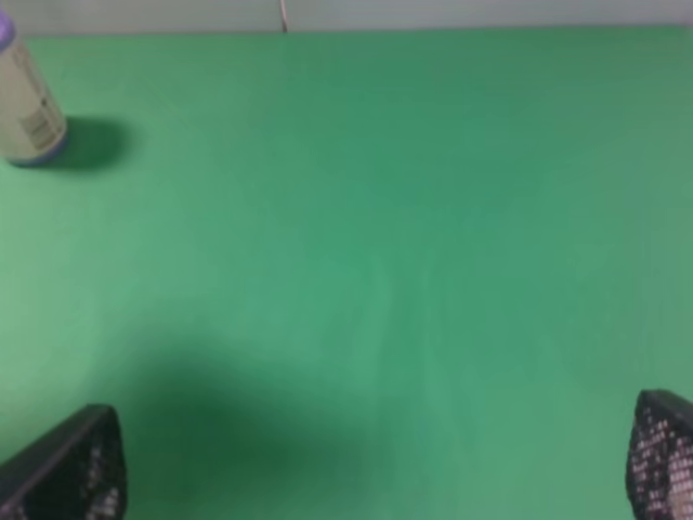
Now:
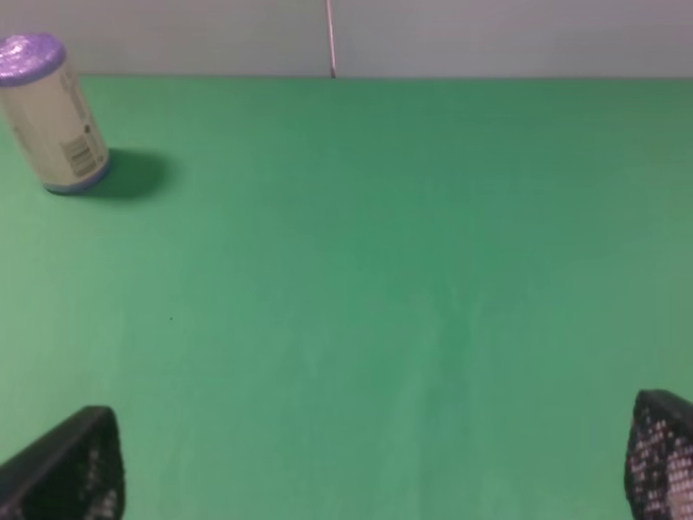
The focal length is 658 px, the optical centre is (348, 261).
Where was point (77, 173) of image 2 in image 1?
[37, 146]
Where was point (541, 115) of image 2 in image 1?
[488, 67]
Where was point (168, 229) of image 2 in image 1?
[132, 199]
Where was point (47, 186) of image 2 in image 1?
[9, 160]
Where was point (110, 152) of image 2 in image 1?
[68, 120]
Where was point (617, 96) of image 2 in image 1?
[560, 45]
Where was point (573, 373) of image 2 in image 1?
[513, 322]
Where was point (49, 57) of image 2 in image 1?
[0, 36]
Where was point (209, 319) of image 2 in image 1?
[179, 287]
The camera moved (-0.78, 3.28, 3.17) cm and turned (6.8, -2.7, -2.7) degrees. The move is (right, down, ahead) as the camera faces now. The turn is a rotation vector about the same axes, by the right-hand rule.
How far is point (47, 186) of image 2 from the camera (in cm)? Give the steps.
In image 1: (9, 160)
Lens distortion: small
With the camera's turn undone = (9, 160) rotated by (-6.8, 2.7, 2.7) degrees = (54, 226)
Parallax in y = 226 − 186 = 40 px
Pixels from centre = 226 − 261 = -35 px
Depth = (focal length × move down − pixels from centre × move ahead) / parallax = (658 × 3.28 − (-35) × 3.17) / 40 = (2158.24 − (-110.95)) / 40 = 2269.19 / 40 = 56.7 cm
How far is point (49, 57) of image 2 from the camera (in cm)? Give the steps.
In image 1: (0, 36)
Lens distortion: small
With the camera's turn undone = (0, 36) rotated by (-6.8, 2.7, 2.7) degrees = (58, 110)
Parallax in y = 110 − 57 = 53 px
Pixels from centre = 110 − 261 = -151 px
Depth = (focal length × move down − pixels from centre × move ahead) / parallax = (658 × 3.28 − (-151) × 3.17) / 53 = (2158.24 − (-478.67)) / 53 = 2636.91 / 53 = 49.8 cm
